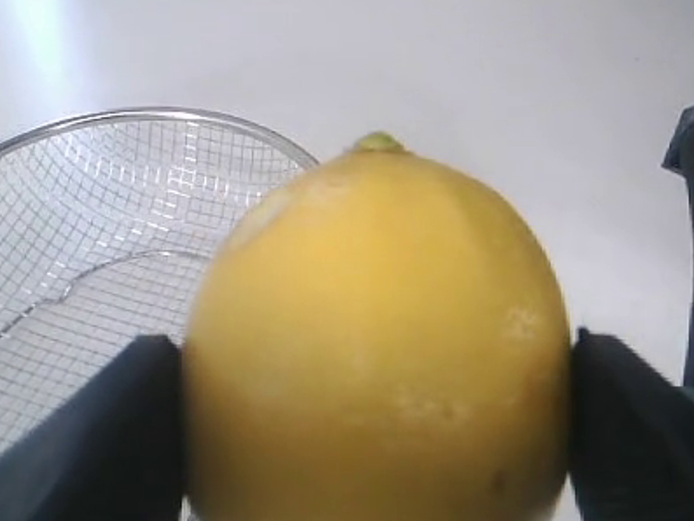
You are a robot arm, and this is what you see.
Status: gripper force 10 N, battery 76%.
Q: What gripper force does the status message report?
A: The gripper force is reported as 10 N.
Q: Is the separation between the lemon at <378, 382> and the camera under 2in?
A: Nope.
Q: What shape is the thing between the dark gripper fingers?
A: Rounded, with a small nub on top
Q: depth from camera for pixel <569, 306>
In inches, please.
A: It's 16.8in away.
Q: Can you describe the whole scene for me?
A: A yellow lemon fills much of the view, with blurry dark gripper fingers on either side of it. Behind it on the left is a wire mesh basket on a plain pale surface. Part of a dark object shows at the right edge.
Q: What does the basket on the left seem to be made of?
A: Metal wire mesh
